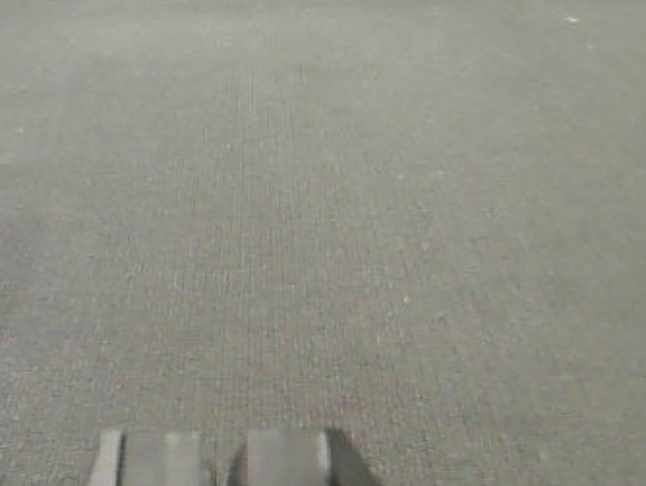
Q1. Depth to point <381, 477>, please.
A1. about 0.318 meters

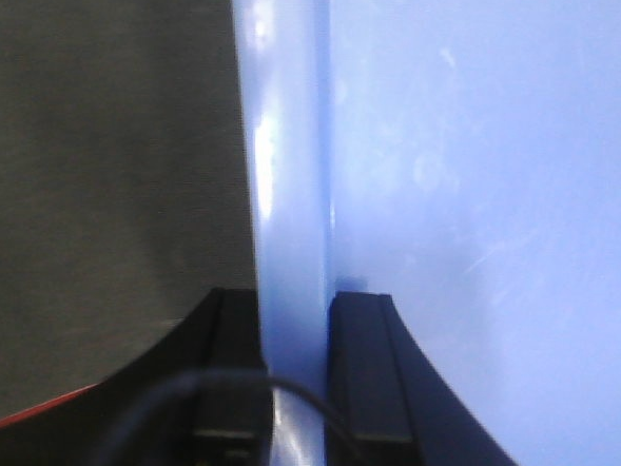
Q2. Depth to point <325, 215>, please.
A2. about 0.112 meters

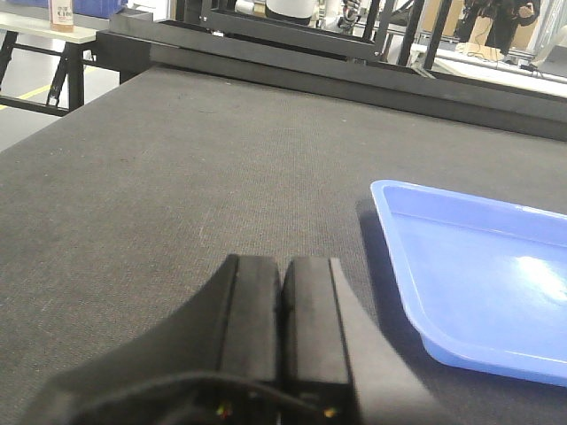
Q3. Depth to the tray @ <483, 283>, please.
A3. about 0.402 meters

